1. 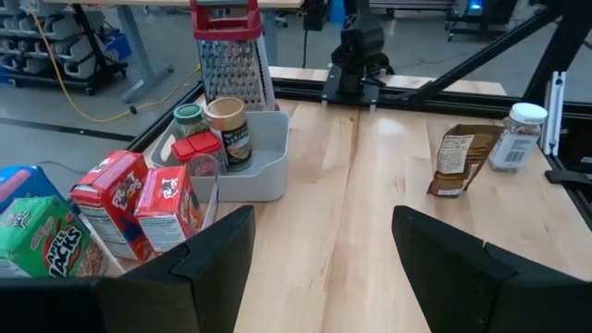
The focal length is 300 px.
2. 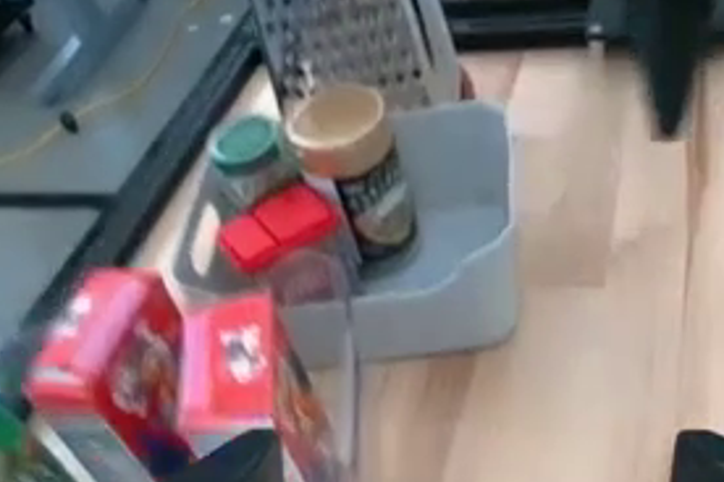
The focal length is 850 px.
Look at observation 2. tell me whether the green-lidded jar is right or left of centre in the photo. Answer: Left.
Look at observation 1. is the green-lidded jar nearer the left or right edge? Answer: Left.
